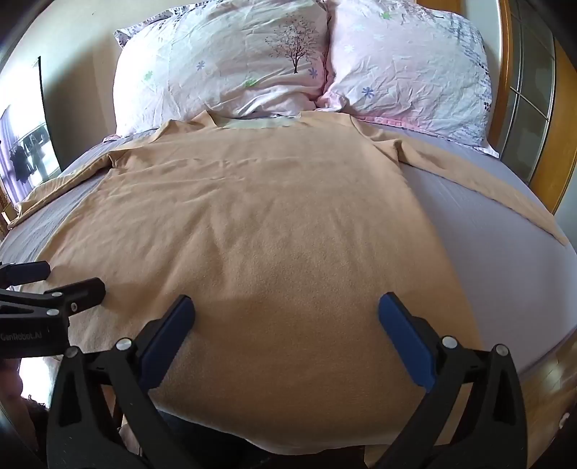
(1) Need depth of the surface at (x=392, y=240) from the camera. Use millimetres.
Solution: 150 millimetres.
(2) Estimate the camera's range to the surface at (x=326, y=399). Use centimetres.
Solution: 7.9 centimetres.
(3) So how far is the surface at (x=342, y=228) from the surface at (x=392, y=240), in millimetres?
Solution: 39 millimetres.
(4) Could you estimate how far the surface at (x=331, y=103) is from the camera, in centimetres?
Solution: 40.4 centimetres.
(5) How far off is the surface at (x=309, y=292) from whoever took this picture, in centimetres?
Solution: 12.3 centimetres.
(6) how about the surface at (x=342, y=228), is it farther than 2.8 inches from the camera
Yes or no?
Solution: Yes.
